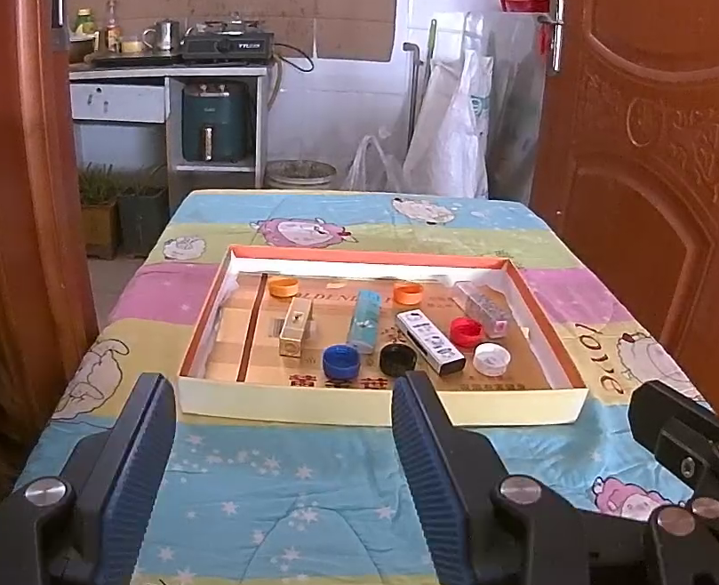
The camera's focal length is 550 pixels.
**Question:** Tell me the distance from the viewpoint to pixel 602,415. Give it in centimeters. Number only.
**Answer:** 39.4

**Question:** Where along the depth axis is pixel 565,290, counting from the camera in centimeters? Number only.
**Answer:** 60.2

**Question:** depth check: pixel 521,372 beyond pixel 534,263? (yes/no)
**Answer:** No.

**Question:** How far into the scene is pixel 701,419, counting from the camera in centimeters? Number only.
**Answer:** 11.7

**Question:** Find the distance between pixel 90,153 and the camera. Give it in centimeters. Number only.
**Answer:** 201.1

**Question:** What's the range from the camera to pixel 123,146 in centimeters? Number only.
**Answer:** 200.6

